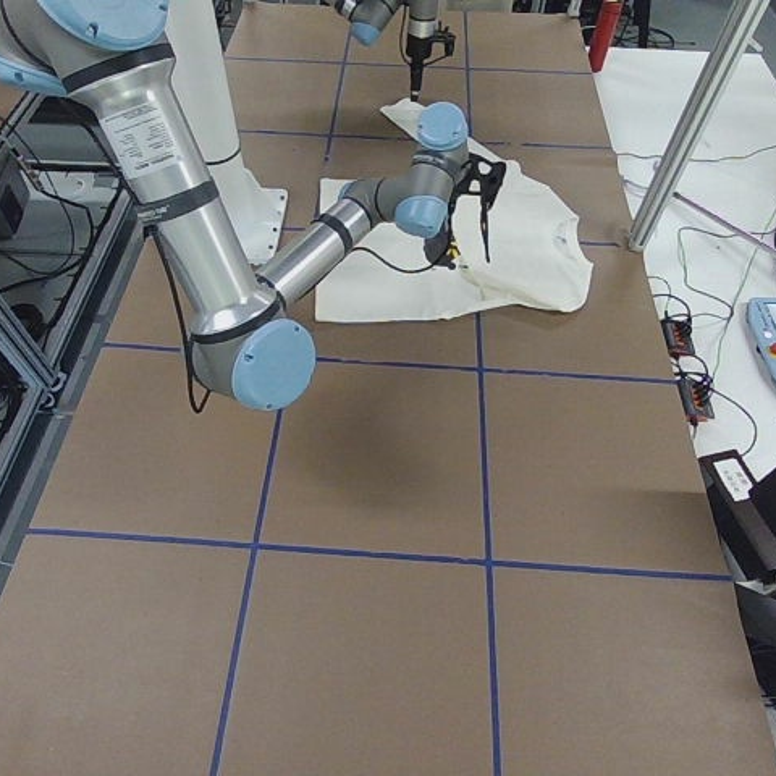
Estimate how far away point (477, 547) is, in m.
1.02
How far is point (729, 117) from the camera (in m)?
1.96
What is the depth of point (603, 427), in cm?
116.0
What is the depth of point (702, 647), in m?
0.93
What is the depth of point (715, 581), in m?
0.98
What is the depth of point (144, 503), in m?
1.06
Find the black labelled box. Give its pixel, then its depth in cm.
(754, 544), 107.3 cm
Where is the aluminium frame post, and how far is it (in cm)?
(739, 26), 102.3 cm
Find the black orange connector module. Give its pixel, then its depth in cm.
(678, 335), 137.9 cm
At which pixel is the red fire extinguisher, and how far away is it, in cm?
(605, 28), 200.3 cm
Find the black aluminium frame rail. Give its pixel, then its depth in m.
(84, 249), 2.448 m
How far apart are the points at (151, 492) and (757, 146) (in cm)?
200.5
